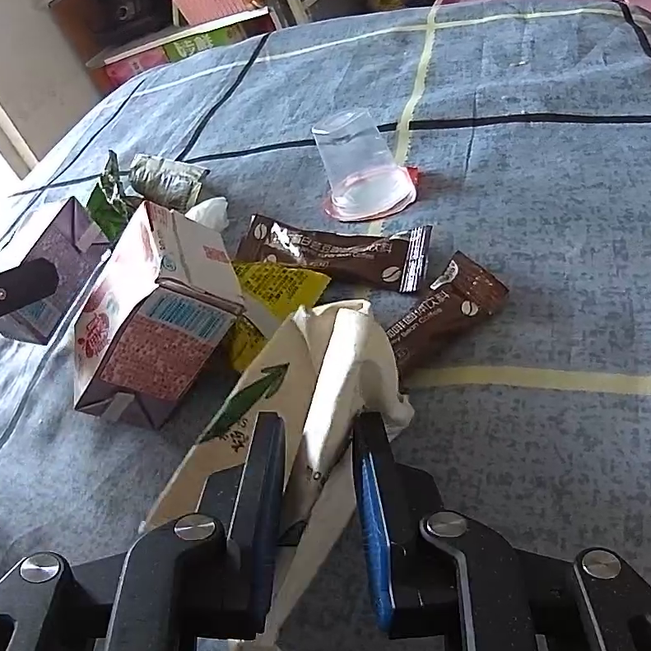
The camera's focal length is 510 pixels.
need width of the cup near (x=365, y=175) Somewhere near 1.2 inches.
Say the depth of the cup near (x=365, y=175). Depth: 9.0 inches.
